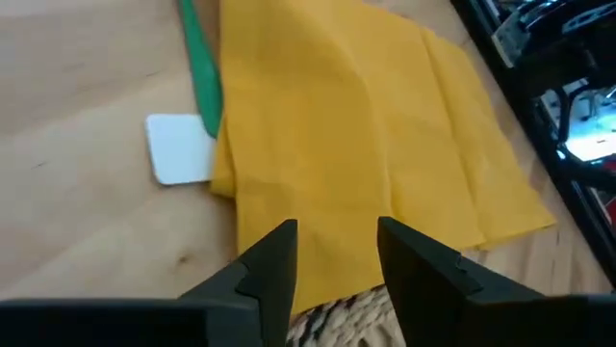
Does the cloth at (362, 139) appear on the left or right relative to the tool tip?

Right.

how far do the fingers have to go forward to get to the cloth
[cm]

Roughly 10.0 centimeters.

